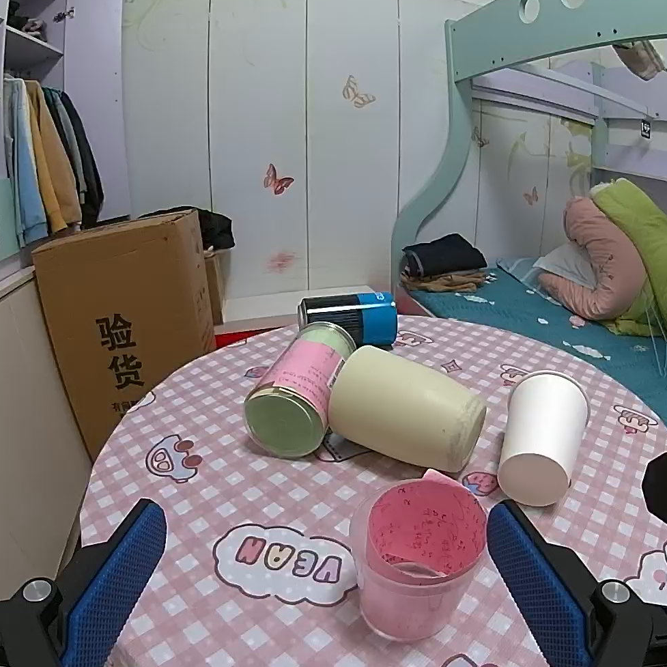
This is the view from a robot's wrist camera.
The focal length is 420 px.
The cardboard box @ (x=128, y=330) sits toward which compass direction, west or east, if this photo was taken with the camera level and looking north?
west
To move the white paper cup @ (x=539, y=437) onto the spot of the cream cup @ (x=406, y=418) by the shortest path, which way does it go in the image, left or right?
left
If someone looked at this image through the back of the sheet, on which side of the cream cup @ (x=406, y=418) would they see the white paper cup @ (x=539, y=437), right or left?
left
